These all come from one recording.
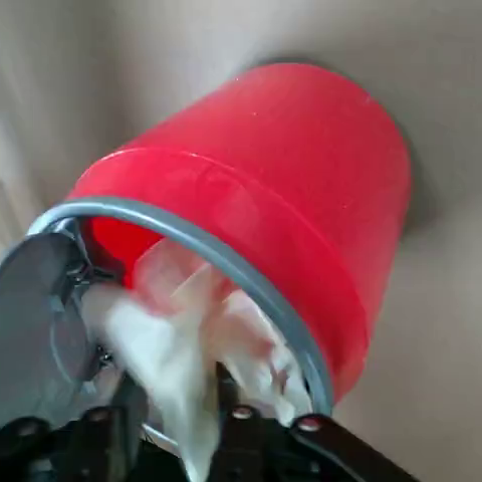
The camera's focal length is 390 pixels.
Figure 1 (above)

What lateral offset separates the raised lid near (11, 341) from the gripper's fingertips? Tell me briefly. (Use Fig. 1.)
About 0.064 m left.
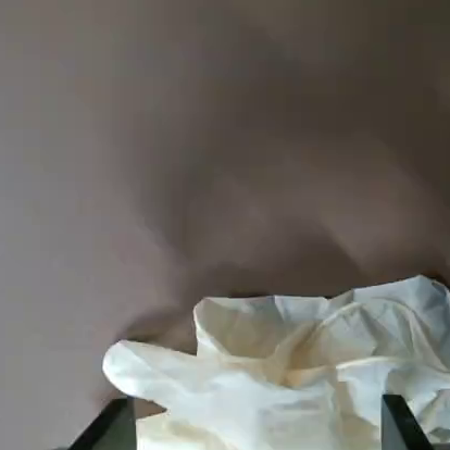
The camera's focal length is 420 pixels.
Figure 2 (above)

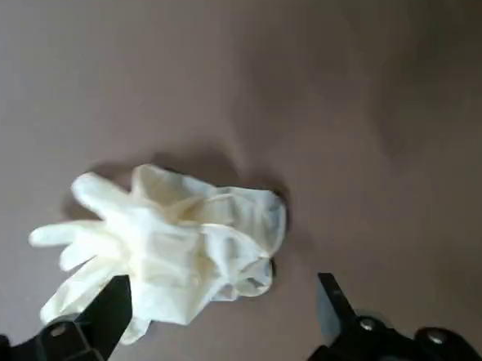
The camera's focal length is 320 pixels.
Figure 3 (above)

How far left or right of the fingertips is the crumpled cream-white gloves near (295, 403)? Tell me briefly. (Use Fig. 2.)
0.012 m right, roughly.
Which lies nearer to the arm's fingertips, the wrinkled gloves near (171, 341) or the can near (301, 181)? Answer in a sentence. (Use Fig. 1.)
It would be the wrinkled gloves.
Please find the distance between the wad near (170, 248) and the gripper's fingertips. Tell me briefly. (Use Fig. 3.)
About 0.050 m.
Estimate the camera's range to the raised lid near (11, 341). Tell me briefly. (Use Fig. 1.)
Approximately 0.146 m.
